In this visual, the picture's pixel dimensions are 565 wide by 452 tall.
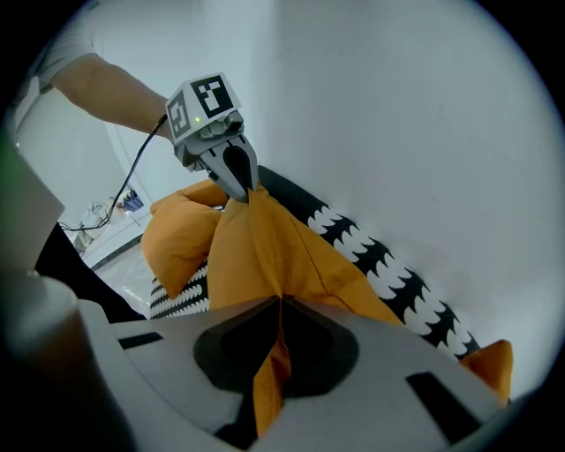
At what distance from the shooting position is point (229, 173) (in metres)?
0.192

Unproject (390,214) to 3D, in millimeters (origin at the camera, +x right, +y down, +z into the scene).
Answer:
(155, -17, 157)

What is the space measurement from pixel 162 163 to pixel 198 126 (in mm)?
1505

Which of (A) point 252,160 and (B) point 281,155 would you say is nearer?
(A) point 252,160

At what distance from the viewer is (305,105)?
0.699 ft

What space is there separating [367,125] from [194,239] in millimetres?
610

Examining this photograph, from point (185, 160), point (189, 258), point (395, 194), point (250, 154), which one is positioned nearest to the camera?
point (395, 194)

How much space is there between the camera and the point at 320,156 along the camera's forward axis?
0.236 m

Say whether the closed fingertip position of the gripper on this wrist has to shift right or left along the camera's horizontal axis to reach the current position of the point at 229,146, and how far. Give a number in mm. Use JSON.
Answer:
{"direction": "left", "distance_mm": 78}

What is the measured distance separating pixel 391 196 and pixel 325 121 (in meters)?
0.166

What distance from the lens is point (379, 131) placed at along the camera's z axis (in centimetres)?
12.6

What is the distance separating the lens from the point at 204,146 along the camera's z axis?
0.158 m

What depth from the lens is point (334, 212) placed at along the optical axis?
0.770 ft

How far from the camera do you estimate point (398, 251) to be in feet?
0.516

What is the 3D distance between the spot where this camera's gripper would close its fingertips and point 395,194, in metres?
0.189

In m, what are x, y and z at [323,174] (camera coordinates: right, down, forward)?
(0.084, -0.104, 0.246)

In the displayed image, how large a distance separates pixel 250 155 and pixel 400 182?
237 millimetres

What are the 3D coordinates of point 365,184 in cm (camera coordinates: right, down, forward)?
(12.9, -6.5, 17.9)

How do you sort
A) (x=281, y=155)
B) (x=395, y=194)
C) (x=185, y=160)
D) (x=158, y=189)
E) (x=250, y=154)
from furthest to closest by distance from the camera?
1. (x=158, y=189)
2. (x=281, y=155)
3. (x=250, y=154)
4. (x=185, y=160)
5. (x=395, y=194)

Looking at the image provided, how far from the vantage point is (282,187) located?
348 millimetres

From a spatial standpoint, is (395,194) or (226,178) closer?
(395,194)

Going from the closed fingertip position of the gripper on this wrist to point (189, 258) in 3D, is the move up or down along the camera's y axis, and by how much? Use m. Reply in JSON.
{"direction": "down", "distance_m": 0.071}

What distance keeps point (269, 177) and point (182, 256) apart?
0.447 metres

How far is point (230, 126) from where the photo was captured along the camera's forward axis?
6.58 inches

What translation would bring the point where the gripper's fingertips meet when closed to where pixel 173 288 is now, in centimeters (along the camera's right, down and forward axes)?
(-38.9, 17.3, 28.1)

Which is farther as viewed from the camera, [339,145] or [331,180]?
[331,180]

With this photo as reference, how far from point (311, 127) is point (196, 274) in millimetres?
600
